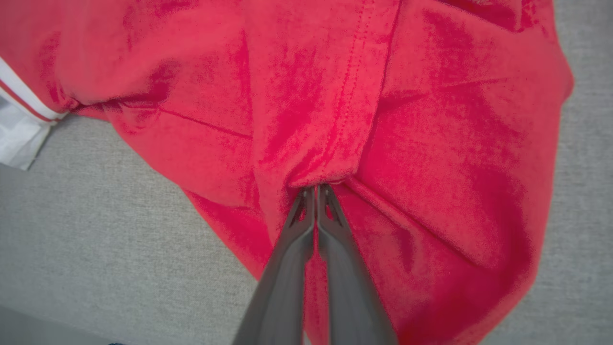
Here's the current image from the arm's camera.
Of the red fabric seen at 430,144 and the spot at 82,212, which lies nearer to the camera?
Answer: the red fabric seen at 430,144
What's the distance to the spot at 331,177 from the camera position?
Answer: ~105 mm
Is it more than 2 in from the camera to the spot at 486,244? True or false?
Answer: true
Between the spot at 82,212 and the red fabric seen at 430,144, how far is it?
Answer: ~222 mm
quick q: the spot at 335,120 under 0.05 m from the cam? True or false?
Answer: false
